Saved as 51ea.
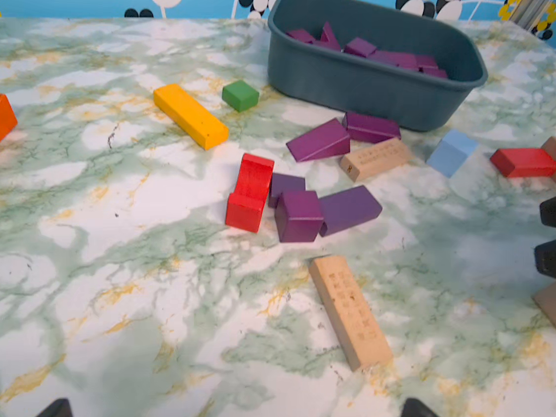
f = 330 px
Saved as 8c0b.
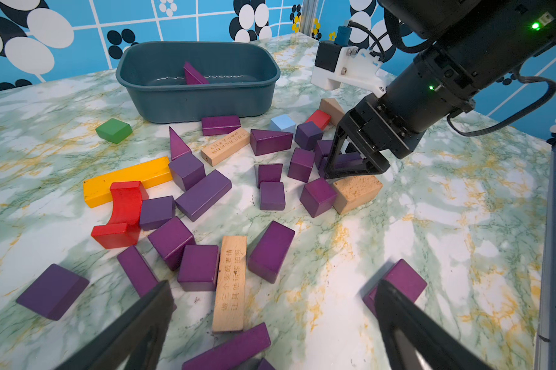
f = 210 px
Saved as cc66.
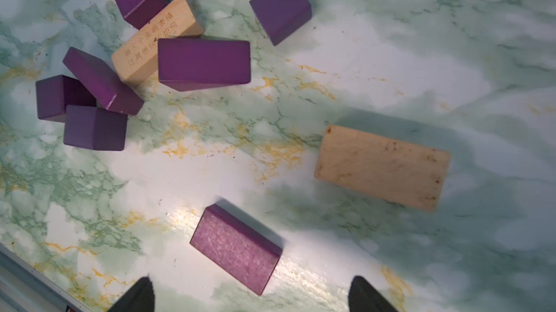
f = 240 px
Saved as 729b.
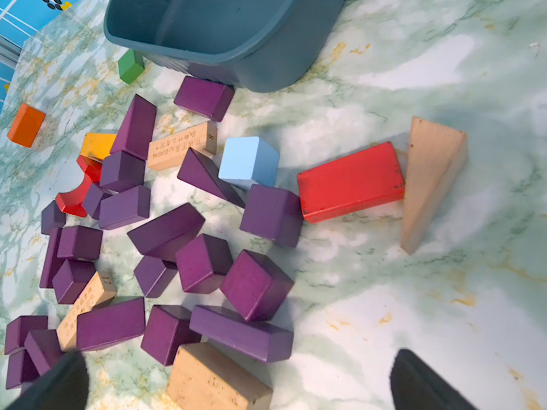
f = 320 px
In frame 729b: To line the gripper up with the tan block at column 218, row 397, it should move 0.8 cm to the left and 9.6 cm down.
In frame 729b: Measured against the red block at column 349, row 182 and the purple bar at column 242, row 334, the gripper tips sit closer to the purple bar.
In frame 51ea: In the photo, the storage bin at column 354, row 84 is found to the right of the gripper.
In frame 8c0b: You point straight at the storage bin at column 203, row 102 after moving 10.2 cm to the left and 3.5 cm up.
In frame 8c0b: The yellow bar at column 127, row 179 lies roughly 22.7 cm from the fingertips.
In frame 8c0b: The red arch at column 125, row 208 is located 19.9 cm from the end effector's fingertips.
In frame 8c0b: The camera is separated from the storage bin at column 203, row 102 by 32.0 cm.
